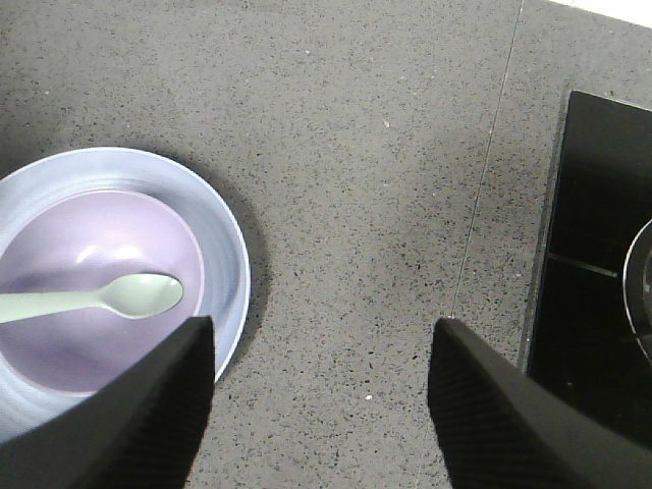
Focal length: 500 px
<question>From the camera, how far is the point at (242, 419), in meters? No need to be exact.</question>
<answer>The depth is 0.35 meters.</answer>
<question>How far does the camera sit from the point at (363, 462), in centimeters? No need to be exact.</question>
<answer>The camera is 34 centimeters from the point at (363, 462).</answer>
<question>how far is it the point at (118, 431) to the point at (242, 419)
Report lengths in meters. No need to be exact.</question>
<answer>~0.30 meters</answer>
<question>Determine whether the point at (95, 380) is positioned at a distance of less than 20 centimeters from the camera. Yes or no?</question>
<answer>No</answer>
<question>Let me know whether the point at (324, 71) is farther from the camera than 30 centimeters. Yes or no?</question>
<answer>Yes</answer>
